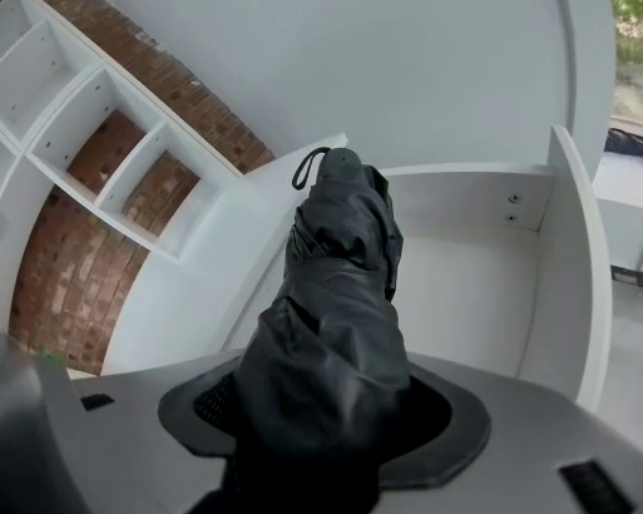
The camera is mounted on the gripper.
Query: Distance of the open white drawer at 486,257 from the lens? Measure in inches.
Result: 6.8in
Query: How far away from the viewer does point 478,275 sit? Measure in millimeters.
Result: 171mm
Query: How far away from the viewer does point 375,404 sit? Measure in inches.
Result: 2.5in
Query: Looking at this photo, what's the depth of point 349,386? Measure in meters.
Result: 0.064m
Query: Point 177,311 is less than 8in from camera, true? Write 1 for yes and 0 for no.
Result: 0
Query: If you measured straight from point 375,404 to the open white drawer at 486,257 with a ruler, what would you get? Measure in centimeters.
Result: 20.4cm
